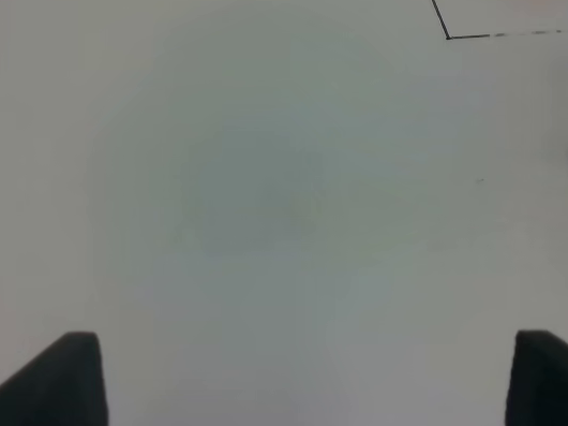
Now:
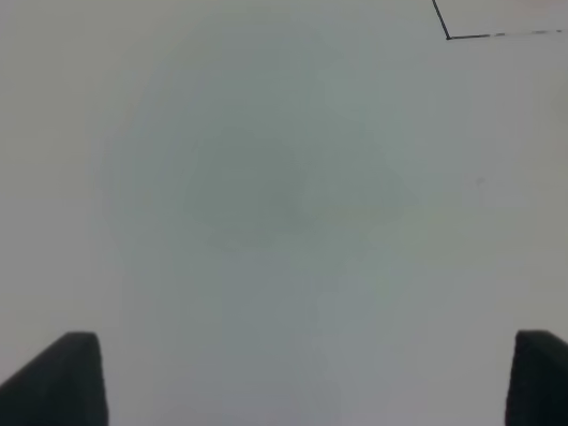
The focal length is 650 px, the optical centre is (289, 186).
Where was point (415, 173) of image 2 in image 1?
[414, 173]
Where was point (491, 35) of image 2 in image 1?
[491, 36]
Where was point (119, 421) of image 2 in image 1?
[115, 422]
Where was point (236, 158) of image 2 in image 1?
[234, 157]
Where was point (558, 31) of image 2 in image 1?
[558, 32]
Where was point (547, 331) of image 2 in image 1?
[546, 330]
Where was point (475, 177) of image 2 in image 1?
[474, 178]
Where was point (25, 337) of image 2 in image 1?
[20, 337]
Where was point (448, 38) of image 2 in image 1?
[448, 38]
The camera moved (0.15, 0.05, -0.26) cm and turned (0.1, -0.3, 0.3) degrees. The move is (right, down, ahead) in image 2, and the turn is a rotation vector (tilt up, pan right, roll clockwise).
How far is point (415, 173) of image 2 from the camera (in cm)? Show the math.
Same point in image 1: (414, 173)
Lens distortion: small
Corrected for the turn = (414, 173) rotated by (-0.1, 0.3, -0.3) degrees = (417, 173)
Disparity in x = 417 - 415 = 2 px, too small to triangulate
Depth: about 44.8 cm
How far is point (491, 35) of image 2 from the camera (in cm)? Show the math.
Same point in image 1: (491, 36)
Lens distortion: small
Corrected for the turn = (491, 36) rotated by (-0.1, 0.3, -0.3) degrees = (494, 36)
Disparity in x = 494 - 491 = 3 px, too small to triangulate
Depth: about 53.9 cm
